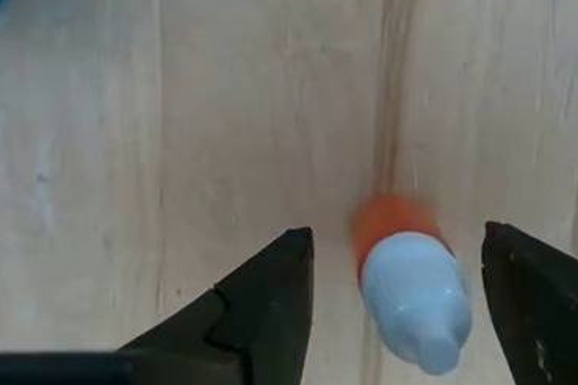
- If you crop this photo from the bottom edge upward, is the orange-red cap at (390,215) the last of the two to be cut away, compared with the white cap at (414,290)?
a: no b: yes
- b
- Would the white cap at (414,290) be cut away before the middle if you cropped the photo bit by bit from its left side?
a: yes b: no
- b
